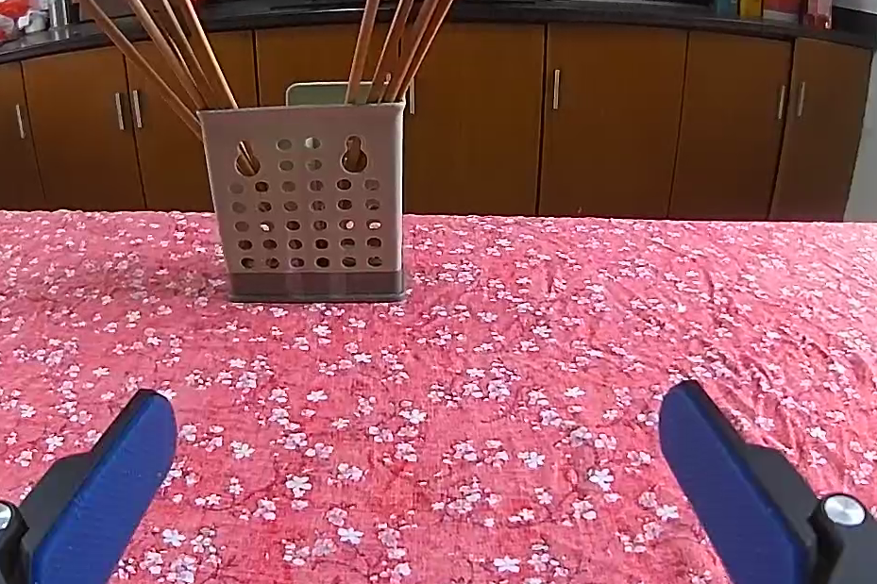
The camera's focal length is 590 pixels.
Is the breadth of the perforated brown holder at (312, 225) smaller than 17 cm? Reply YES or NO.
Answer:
YES
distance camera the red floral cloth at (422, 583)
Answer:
21.2 cm
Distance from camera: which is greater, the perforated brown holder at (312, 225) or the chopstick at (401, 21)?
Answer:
The perforated brown holder
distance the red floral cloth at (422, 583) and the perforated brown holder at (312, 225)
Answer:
24.8 cm
